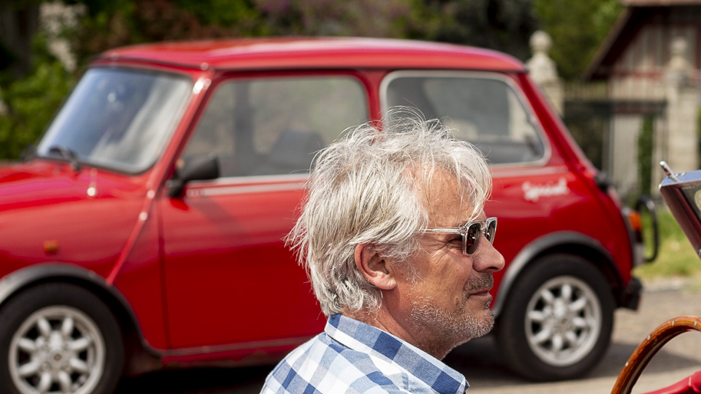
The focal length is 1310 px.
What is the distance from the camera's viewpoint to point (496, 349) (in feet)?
25.0

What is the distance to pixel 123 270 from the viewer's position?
262 inches

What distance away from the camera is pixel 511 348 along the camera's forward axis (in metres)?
7.39

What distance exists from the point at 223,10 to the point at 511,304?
1992 centimetres

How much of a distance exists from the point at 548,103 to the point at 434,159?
549 cm

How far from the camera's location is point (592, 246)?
7533 mm

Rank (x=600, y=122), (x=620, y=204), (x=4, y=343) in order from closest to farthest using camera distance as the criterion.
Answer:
(x=4, y=343)
(x=620, y=204)
(x=600, y=122)

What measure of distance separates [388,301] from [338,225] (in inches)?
6.6

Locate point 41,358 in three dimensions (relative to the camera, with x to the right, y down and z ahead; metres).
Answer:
(-1.53, 0.81, 6.60)

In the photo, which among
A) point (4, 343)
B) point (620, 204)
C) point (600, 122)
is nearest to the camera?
point (4, 343)

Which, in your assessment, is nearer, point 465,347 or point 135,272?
point 135,272

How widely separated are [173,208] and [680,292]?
5.48m

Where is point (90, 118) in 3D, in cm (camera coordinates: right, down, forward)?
(-146, -44, 759)

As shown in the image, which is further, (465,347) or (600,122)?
(600,122)

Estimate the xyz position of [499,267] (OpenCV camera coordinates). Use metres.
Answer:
(0.29, 0.13, 2.51)

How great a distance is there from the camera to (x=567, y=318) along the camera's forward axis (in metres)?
7.50

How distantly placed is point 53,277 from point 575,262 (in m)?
2.90

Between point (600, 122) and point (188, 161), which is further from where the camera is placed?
point (600, 122)

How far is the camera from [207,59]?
721 cm

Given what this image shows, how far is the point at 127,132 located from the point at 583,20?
48440 millimetres

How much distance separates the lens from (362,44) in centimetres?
766

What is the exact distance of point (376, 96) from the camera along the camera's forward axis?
24.2 feet

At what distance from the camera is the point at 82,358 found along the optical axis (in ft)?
22.1
